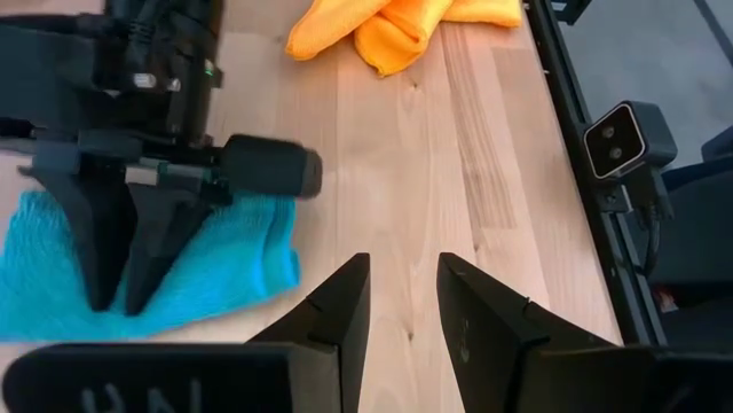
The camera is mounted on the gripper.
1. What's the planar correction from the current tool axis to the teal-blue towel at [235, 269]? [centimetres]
9.2 centimetres left, then 5.5 centimetres down.
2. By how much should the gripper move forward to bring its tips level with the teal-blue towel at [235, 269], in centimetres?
10.3 centimetres.
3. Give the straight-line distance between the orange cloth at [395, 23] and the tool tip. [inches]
10.2 inches.
